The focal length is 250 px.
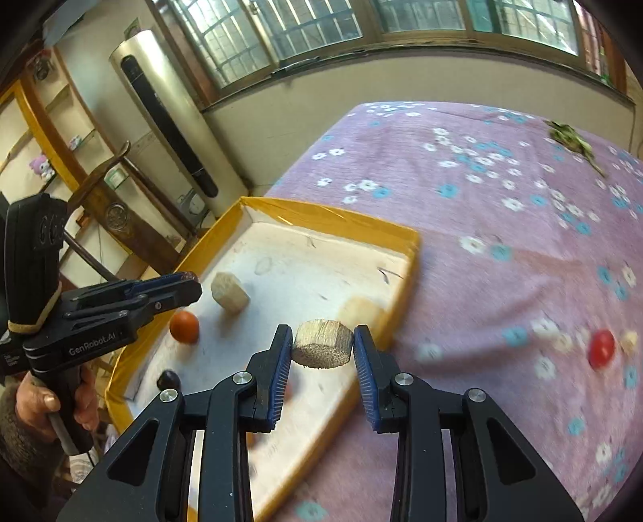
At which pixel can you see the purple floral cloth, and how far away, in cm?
(482, 200), 23.1 cm

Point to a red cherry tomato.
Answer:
(601, 349)

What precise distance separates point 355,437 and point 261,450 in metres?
0.08

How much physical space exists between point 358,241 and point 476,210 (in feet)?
0.45

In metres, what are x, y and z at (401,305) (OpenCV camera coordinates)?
(0.061, 0.028, 0.177)

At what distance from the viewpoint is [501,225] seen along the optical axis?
8.00 inches

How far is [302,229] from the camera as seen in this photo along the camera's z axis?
0.913ft

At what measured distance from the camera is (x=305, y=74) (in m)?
1.02

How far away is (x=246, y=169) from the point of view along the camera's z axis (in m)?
1.90

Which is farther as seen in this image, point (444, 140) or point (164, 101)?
point (164, 101)

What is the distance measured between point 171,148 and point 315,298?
1.74 m

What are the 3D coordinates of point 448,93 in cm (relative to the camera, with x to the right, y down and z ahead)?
(58.2, -79.0, 79.4)

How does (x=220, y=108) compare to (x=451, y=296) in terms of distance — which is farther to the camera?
(x=220, y=108)

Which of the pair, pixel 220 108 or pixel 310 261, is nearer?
pixel 310 261

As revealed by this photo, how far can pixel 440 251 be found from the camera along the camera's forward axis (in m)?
0.21

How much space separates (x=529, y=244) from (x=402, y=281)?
0.497 ft

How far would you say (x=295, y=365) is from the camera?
194mm

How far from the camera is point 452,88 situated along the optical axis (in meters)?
0.76

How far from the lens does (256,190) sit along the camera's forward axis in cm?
203.1
